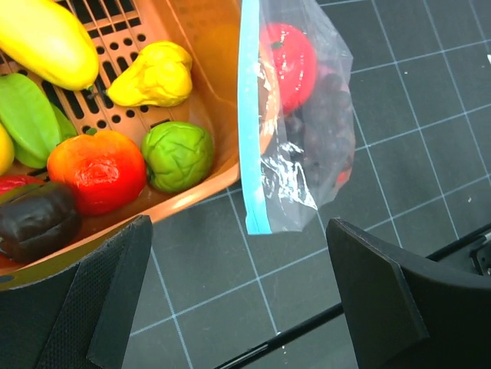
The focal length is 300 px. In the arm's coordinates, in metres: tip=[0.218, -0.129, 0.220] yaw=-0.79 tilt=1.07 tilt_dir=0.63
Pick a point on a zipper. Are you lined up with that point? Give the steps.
Zipper: at (251, 115)
Spot straight below the gripper: (193, 231)
Offset right in the image ≈ 0.016 m
Offset up in the image ≈ 0.070 m
Image right, in the arm's axes = (cos(yaw), sin(yaw)) = (cos(-0.79), sin(-0.79)) = (0.704, -0.710)
Image up, in the arm's axes = (-sin(yaw), cos(yaw)) = (0.710, 0.704)
Move = offset right * image right + offset up * image up = 0.016 * (0.704, -0.710) + 0.070 * (0.710, 0.704) = (0.061, 0.038) m
Target = tip + move = (0.218, -0.129) + (0.061, 0.038) = (0.279, -0.091) m
Length of the move = sqrt(0.061^2 + 0.038^2) = 0.072 m
Lined up (within 0.02 m)? 0.072 >= 0.02, so no
